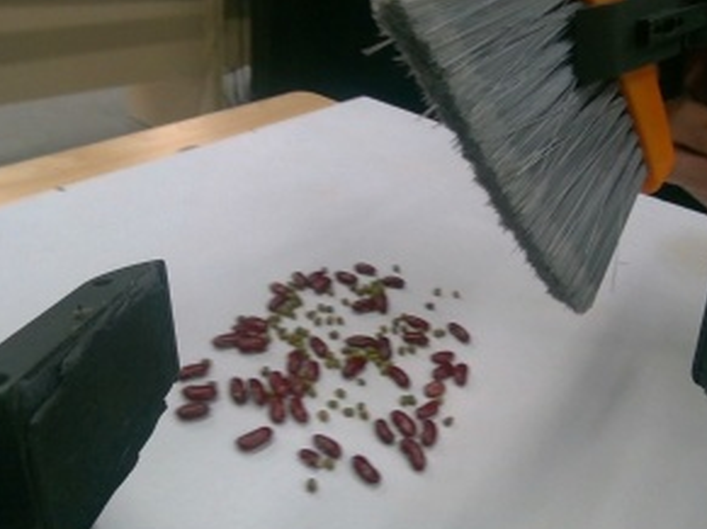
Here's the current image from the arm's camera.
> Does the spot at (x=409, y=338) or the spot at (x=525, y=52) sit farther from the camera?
The spot at (x=409, y=338).
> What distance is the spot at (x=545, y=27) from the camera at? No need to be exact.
16 centimetres.
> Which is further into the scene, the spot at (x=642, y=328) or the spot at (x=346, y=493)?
Probably the spot at (x=642, y=328).
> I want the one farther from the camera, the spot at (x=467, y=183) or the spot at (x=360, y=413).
The spot at (x=467, y=183) is farther.
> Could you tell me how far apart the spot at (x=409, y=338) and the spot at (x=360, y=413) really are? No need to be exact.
Around 6 centimetres.
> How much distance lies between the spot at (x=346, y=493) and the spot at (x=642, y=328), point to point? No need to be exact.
Estimated: 23 centimetres.
